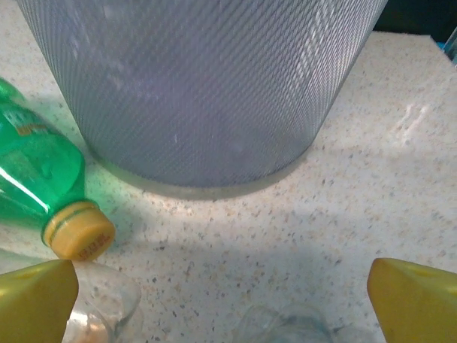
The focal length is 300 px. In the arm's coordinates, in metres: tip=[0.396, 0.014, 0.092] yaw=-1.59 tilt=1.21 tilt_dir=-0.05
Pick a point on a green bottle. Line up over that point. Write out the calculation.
Green bottle: at (30, 169)
Going straight down, the gripper lands at: (210, 338)
Error right in the picture ≈ -0.098 m
Error up in the picture ≈ 0.065 m
Picture right, in the arm's axes = (cos(yaw), sin(yaw)) = (cos(-1.59), sin(-1.59)) = (-0.019, -1.000)
Picture up, in the arm's axes = (-sin(yaw), cos(yaw)) = (1.000, -0.019)
Move = error right · picture right + error up · picture up = -0.098 · (-0.019, -1.000) + 0.065 · (1.000, -0.019) = (0.067, 0.097) m
Target = tip + move = (0.396, 0.014) + (0.067, 0.097) = (0.463, 0.111) m
Distance to move = √(0.067² + 0.097²) = 0.118 m
Lined up before the move (within 0.02 m)? 0.118 ≥ 0.02, so no
